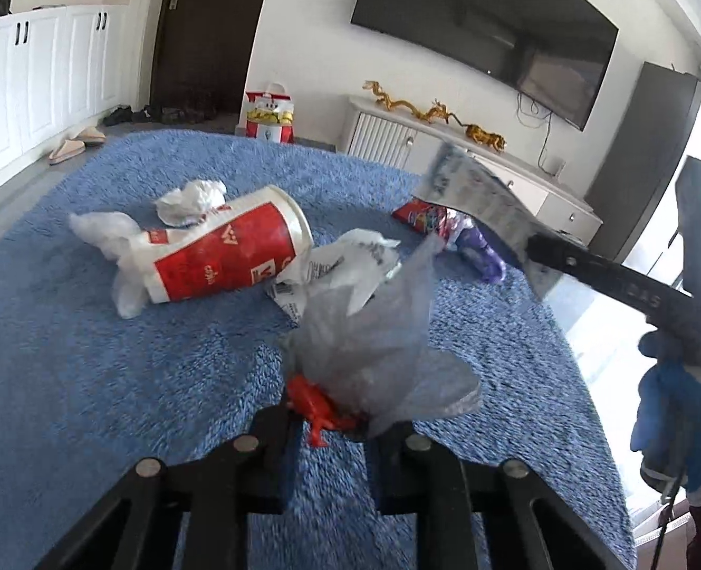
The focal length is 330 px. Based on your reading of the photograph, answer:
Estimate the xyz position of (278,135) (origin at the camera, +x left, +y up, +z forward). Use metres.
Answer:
(0.359, 0.764, 1.502)

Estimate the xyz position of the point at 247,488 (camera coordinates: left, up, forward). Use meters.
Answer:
(0.023, -0.047, 0.061)

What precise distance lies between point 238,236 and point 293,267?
0.043m

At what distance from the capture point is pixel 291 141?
5.282 feet

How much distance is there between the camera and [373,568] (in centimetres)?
10.9

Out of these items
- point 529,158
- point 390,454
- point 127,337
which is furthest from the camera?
point 529,158

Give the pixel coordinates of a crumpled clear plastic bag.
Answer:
[369, 353]

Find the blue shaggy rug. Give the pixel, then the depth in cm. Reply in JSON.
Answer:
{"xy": [74, 363], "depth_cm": 13.5}

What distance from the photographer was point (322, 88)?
1.521 metres

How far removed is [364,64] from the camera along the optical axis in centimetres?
142.4

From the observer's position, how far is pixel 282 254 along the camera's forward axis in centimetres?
23.1

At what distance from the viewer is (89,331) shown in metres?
0.155

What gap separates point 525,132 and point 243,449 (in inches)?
85.18

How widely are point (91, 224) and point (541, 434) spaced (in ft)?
1.225

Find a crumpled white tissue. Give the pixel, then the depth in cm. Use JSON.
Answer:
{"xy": [192, 200], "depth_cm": 24.6}

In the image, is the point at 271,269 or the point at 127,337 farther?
the point at 271,269

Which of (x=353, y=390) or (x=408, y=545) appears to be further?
(x=408, y=545)

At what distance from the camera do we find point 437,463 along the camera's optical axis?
68mm

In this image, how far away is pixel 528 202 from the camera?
64.92 inches

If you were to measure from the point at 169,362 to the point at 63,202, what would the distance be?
0.249 meters
